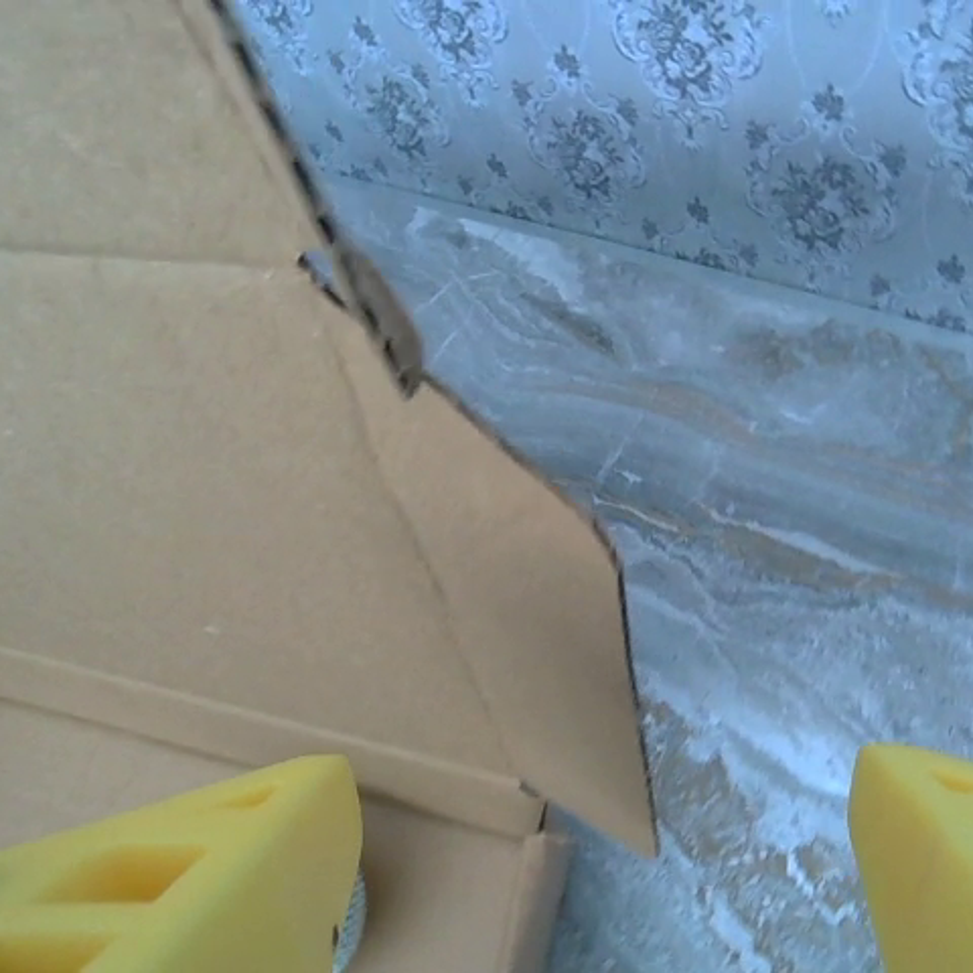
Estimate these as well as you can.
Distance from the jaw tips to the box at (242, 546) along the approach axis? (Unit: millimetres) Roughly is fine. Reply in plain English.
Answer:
In the gripper's forward direction, the gap from the tips to the box at (242, 546) measures 69mm.
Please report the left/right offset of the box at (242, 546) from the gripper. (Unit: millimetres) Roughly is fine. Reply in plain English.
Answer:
The side-to-side move that centers the gripper on the box at (242, 546) is 71mm left.
